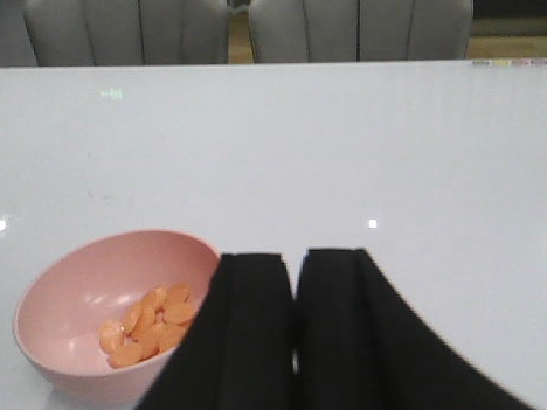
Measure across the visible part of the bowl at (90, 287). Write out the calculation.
Physical size ≈ 12.9 cm
Edge pixels: (59, 389), (152, 230)
Size in the image = √((152 - 59)² + (389 - 230)²) = 184 px
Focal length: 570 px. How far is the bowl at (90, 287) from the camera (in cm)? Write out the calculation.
Depth = focal length · physical size / size in the image = 570 · 12.9 / 184 = 40.0 cm
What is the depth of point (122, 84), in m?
0.877
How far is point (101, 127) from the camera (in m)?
0.740
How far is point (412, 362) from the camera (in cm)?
7.8
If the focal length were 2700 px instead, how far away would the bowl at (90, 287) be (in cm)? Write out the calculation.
Depth = focal length · physical size / size in the image = 2700 · 12.9 / 184 = 189.3 cm
